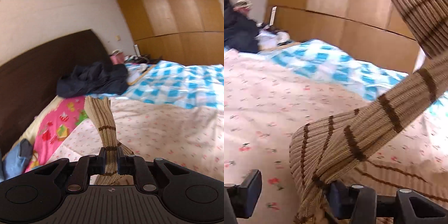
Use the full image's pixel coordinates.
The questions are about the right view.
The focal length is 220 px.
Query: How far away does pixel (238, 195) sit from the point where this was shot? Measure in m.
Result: Estimated at 0.092 m.
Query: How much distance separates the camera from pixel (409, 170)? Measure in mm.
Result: I'd estimate 294 mm.
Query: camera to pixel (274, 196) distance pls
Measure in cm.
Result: It's 20.1 cm away.
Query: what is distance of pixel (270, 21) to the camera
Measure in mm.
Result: Around 1588 mm.
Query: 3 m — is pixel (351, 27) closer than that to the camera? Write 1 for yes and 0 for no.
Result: 1
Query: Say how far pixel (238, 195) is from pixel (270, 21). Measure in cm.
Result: About 173.4 cm, straight-line.
